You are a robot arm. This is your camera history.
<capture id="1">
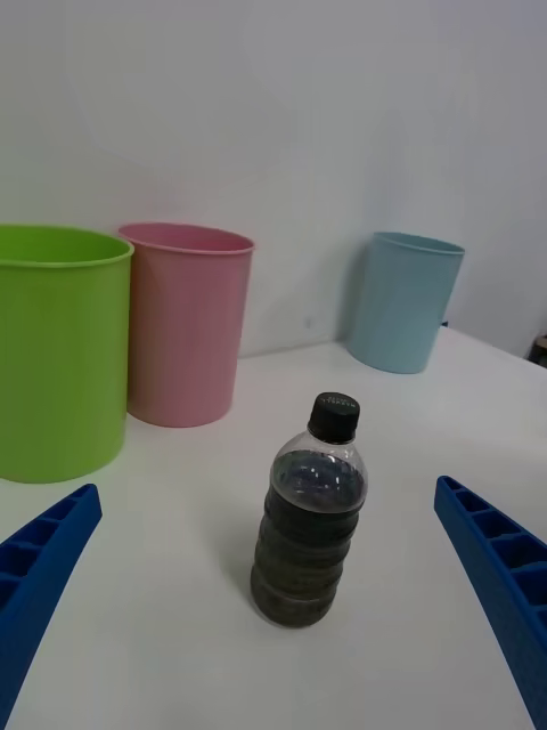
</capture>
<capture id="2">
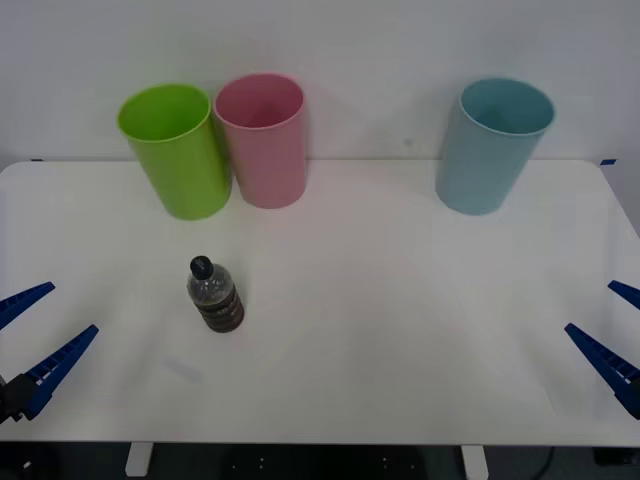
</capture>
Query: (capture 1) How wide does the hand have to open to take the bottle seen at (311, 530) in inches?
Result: 2.6
